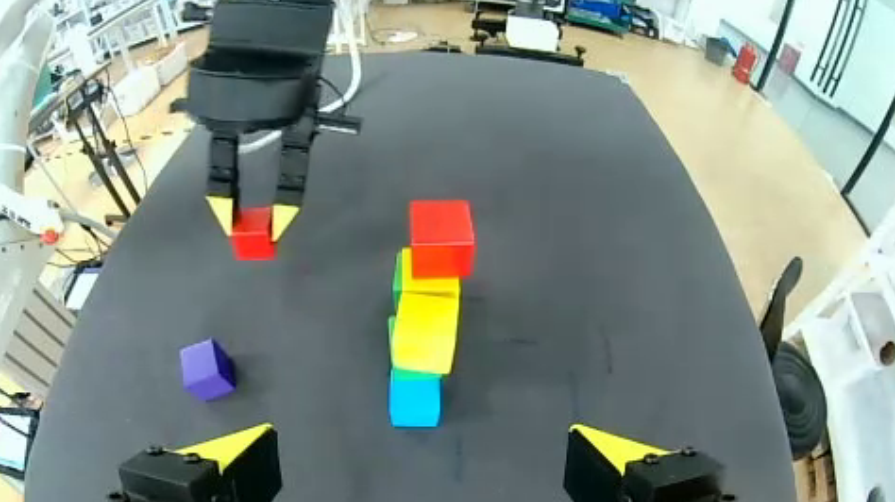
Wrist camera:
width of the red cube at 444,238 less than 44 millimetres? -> Yes.
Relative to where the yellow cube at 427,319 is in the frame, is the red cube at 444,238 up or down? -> Up.
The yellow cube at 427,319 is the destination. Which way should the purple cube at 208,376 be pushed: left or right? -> Right.
